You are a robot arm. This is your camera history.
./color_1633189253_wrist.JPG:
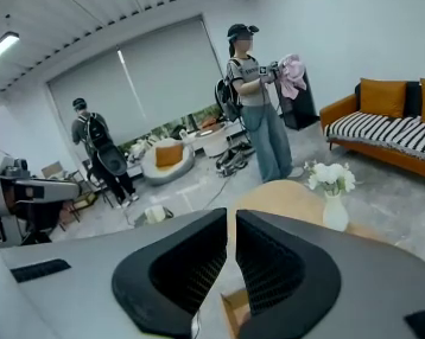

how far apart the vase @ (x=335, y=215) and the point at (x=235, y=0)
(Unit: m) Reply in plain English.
distance from the vase @ (x=335, y=215) to the point at (x=235, y=0) is roughly 3.76 meters
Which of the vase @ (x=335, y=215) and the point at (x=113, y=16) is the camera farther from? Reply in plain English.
Depth comparison of the vase @ (x=335, y=215) and the point at (x=113, y=16): the farther is the point at (x=113, y=16).
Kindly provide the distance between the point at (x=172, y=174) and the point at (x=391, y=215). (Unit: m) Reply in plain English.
The point at (x=172, y=174) and the point at (x=391, y=215) sit about 2.65 meters from each other.
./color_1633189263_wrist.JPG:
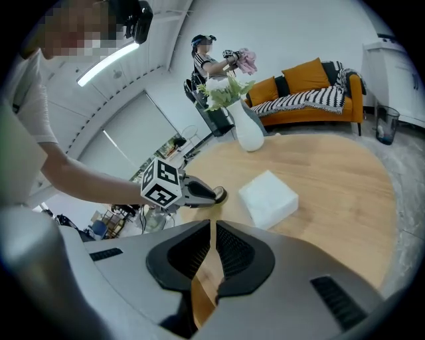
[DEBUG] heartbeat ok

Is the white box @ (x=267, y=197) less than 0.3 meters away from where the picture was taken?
Yes.
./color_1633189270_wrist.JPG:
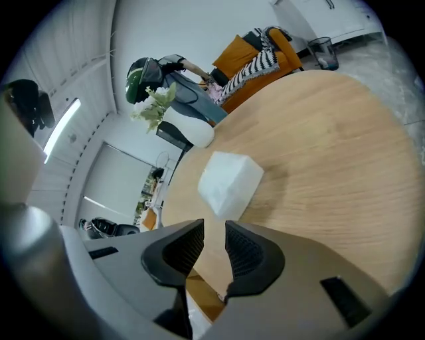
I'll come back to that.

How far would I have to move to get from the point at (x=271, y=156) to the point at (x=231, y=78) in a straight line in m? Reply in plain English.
The vector from the point at (x=271, y=156) to the point at (x=231, y=78) has a length of 1.50 meters.
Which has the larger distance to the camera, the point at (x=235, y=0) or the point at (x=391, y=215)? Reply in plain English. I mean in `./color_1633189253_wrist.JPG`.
Checking the point at (x=235, y=0) against the point at (x=391, y=215), the farther from the camera turns out to be the point at (x=235, y=0).
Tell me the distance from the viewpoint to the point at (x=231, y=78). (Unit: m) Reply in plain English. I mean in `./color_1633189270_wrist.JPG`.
The photo places the point at (x=231, y=78) at a depth of 1.04 meters.
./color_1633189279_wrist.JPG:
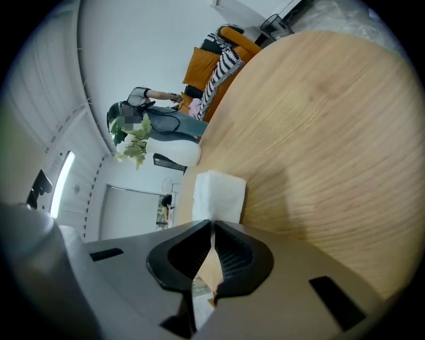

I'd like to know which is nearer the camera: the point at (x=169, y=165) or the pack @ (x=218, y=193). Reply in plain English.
When the point at (x=169, y=165) and the pack @ (x=218, y=193) are compared by distance to the camera, the closer is the pack @ (x=218, y=193).
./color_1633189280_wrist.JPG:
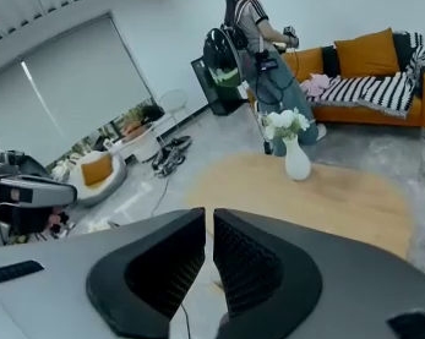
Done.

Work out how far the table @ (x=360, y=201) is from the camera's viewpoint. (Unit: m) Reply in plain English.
The camera's distance to the table @ (x=360, y=201) comes out to 0.56 meters.
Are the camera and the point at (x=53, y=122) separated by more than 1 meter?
Yes.
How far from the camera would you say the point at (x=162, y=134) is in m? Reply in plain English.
The estimated depth of the point at (x=162, y=134) from the camera is 3.33 meters.
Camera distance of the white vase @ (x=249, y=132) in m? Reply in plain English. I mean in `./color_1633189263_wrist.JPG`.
The depth of the white vase @ (x=249, y=132) is 0.35 meters.
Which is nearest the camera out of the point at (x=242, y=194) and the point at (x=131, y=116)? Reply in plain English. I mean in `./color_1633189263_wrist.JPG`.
For the point at (x=242, y=194) versus the point at (x=131, y=116), closer to the camera is the point at (x=242, y=194).
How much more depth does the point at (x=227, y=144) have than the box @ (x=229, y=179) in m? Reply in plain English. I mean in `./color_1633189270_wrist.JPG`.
The extra depth of the point at (x=227, y=144) over the box @ (x=229, y=179) is 0.15 meters.
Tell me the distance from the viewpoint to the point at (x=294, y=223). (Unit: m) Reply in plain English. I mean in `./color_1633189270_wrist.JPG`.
The camera is separated from the point at (x=294, y=223) by 0.09 meters.
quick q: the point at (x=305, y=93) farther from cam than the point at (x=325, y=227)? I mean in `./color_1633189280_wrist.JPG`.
Yes.
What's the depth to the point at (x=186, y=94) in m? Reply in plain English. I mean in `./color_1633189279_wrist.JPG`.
Relative to the camera, the point at (x=186, y=94) sits at a depth of 1.29 meters.
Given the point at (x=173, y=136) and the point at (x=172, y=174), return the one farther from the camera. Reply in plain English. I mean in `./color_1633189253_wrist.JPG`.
Of the point at (x=173, y=136) and the point at (x=172, y=174), the one farther from the camera is the point at (x=173, y=136).
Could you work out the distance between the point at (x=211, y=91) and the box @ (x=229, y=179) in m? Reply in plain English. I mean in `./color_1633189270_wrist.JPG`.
The distance from the point at (x=211, y=91) to the box @ (x=229, y=179) is 1.38 meters.
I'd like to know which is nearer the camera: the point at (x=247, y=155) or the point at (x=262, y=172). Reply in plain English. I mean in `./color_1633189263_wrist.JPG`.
Of the point at (x=247, y=155) and the point at (x=262, y=172), nearest the camera position is the point at (x=262, y=172).
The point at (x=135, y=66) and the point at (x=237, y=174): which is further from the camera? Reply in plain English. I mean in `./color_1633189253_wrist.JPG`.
Out of the point at (x=135, y=66) and the point at (x=237, y=174), the one further from the camera is the point at (x=135, y=66).
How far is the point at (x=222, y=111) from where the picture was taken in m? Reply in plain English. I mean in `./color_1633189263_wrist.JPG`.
The range from the camera to the point at (x=222, y=111) is 2.42 meters.
